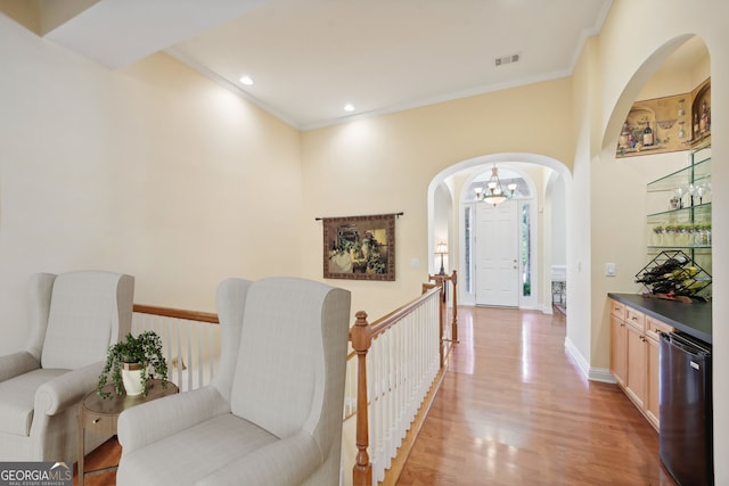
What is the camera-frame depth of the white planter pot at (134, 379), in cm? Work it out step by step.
Opposite edges: (133, 362), (133, 396)
Real size parallel to the image plane ≈ 18.5 cm
Size in pixels = 396 - 362 = 34 px
Focal length ≈ 310 px
Depth = focal length × real size / size in pixels = 310 × 18.5 / 34 = 168.7 cm
